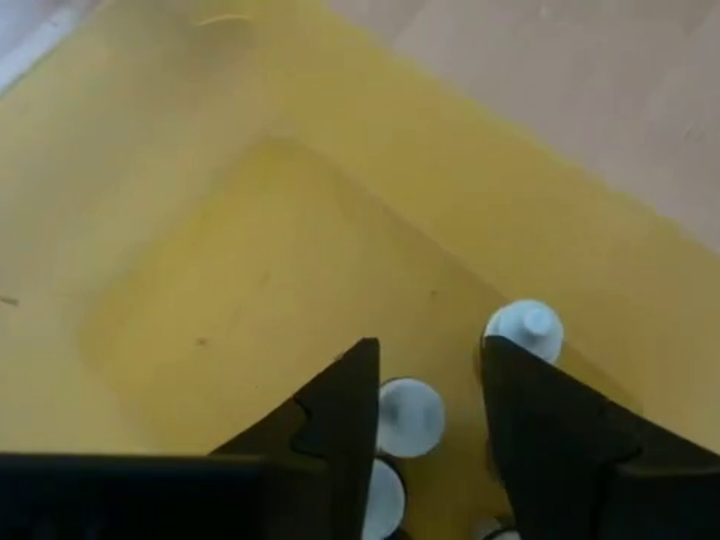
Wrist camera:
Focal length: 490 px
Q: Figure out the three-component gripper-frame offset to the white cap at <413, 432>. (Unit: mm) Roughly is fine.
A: 1 millimeter left, then 16 millimeters down, then 5 millimeters back
